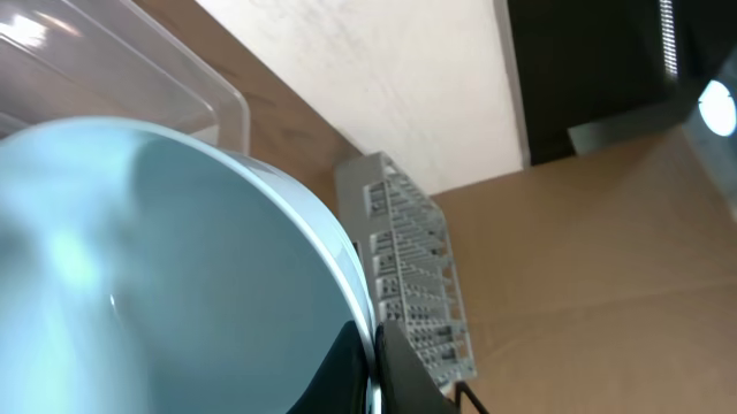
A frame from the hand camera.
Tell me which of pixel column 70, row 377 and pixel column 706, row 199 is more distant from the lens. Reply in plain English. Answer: Pixel column 706, row 199 lies farther out.
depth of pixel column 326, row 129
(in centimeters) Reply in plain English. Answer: 74.4 cm from the camera.
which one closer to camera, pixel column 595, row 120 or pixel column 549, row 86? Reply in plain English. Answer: The closer one is pixel column 549, row 86.
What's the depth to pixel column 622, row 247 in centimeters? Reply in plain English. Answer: Pixel column 622, row 247 sits about 94.5 cm away.
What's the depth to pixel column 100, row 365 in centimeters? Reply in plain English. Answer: Maybe 12.5 cm.
